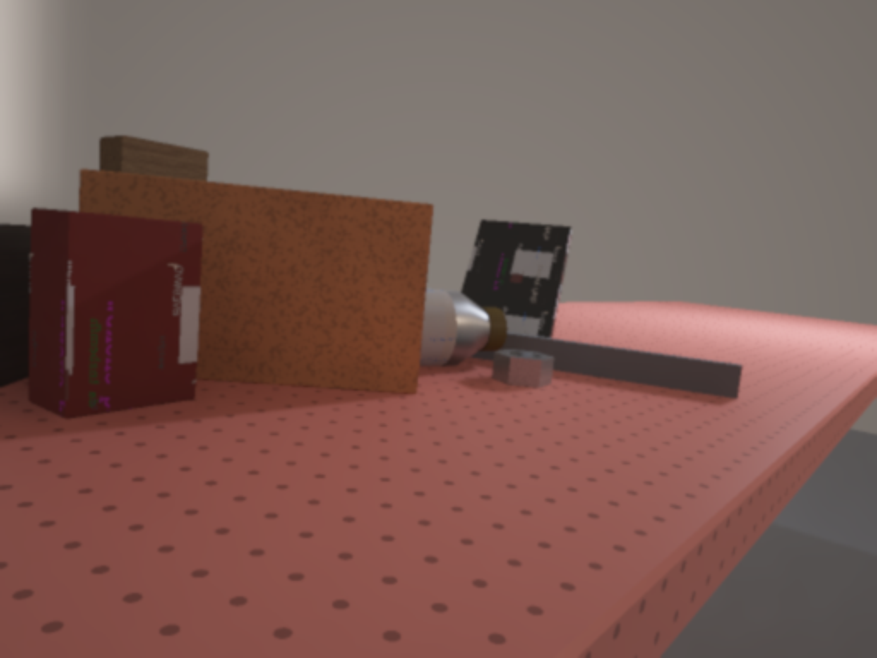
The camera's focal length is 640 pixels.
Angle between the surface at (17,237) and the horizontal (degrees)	90°
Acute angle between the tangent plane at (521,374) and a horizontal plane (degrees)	90°
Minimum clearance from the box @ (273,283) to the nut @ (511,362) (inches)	2 inches
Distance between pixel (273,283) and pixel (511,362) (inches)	6 inches
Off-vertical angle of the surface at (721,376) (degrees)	0°
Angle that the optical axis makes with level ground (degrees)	7°
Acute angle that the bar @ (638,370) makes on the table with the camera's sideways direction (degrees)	22°
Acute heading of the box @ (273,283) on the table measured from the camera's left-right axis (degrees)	5°
